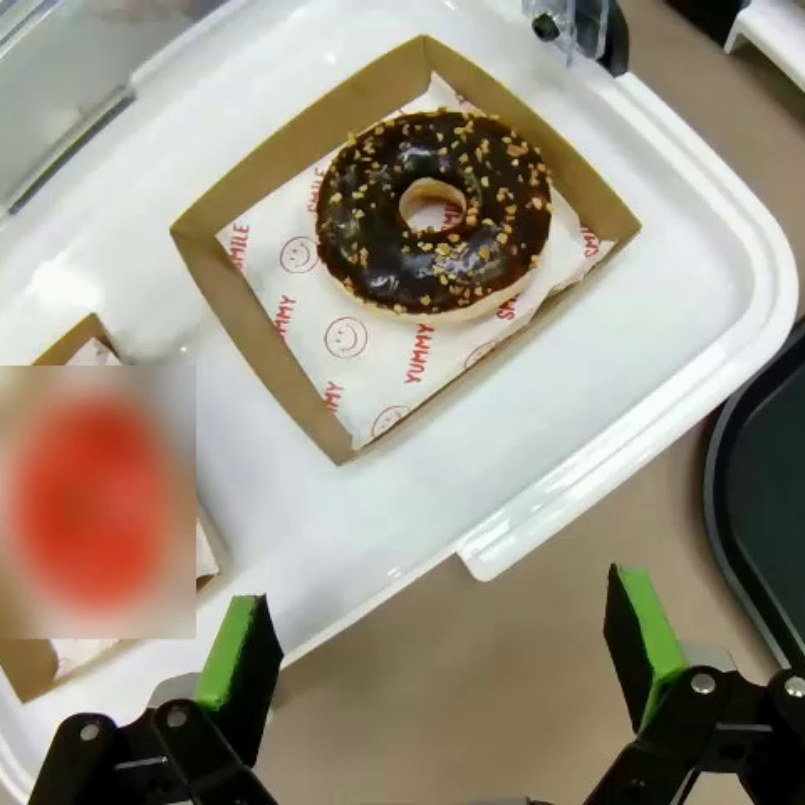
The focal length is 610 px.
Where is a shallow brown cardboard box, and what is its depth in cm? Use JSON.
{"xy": [399, 74], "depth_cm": 23.8}
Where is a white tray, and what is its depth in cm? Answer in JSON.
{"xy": [691, 309], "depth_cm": 22.2}
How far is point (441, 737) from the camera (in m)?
0.23
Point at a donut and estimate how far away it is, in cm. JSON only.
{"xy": [457, 272], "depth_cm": 20.7}
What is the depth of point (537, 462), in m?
0.23
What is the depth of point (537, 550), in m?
0.23
